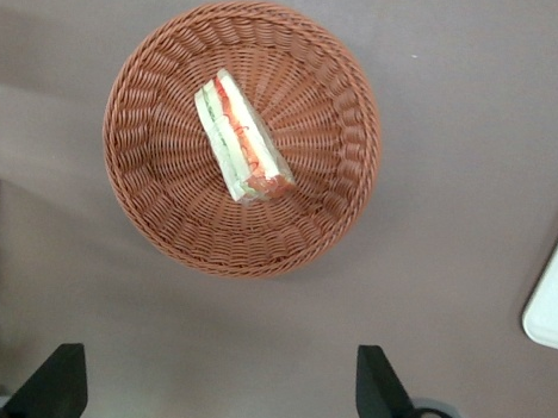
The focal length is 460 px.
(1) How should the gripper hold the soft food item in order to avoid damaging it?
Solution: Gently, without squeezing it.
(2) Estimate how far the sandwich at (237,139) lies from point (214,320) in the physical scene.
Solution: 10.7in
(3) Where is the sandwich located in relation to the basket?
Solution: The sandwich is inside the basket.
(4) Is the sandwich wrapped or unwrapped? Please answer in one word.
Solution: Wrapped
